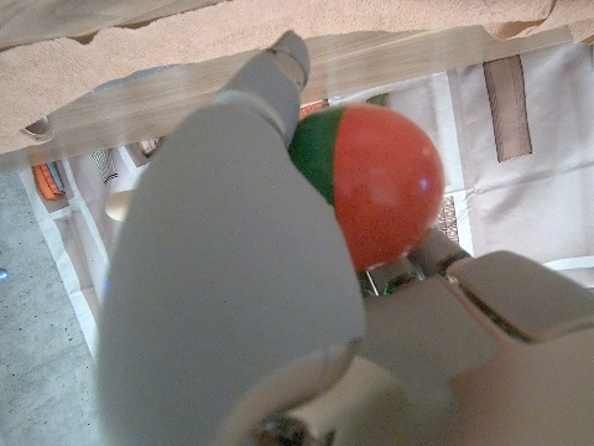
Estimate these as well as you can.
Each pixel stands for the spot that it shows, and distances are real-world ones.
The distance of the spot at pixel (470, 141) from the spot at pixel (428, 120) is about 7.6 cm.
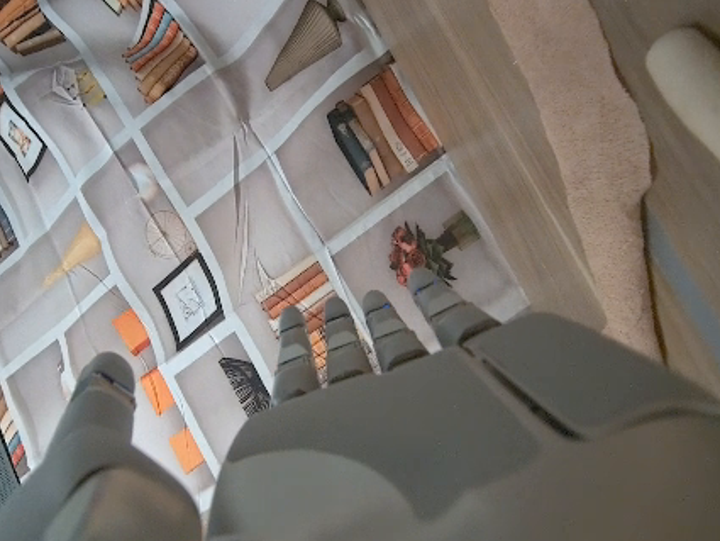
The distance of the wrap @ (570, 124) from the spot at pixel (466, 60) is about 12.7 cm.
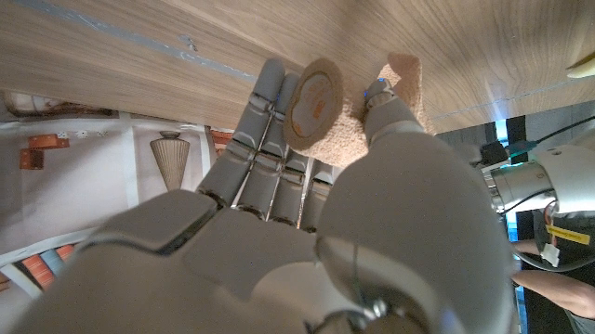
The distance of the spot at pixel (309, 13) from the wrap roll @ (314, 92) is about 16.4 cm.
